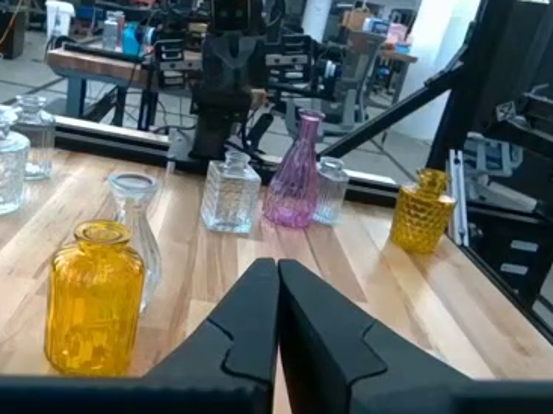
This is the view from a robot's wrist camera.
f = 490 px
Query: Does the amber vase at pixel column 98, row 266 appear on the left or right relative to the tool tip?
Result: left
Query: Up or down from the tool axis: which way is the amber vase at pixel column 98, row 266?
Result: down
